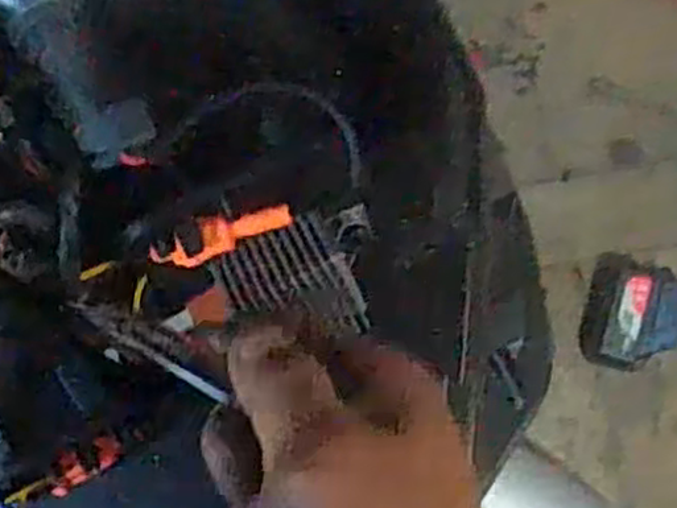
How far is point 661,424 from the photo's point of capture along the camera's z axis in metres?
1.084

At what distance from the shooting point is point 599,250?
1.117 meters

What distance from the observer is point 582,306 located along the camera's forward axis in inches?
43.56

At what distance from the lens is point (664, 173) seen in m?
1.111

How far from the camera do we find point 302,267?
1.057 feet

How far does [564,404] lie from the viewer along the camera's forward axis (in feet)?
3.624

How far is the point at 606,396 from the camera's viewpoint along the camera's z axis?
1069 mm

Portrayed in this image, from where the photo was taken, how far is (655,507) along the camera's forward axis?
3.517 feet

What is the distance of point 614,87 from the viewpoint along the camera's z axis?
1.128m
